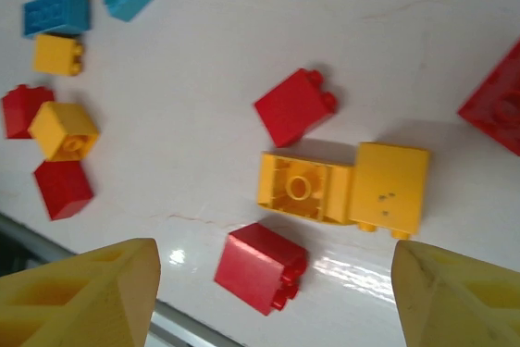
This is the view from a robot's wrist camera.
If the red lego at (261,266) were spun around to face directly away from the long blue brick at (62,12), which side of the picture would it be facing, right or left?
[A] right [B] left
[A] right
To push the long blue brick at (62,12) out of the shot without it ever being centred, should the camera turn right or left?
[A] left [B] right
[B] right
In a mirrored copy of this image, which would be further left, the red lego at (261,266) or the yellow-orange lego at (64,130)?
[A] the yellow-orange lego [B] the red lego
[B] the red lego
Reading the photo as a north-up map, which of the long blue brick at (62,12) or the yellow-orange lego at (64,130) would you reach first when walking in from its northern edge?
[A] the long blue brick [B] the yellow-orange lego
[A] the long blue brick
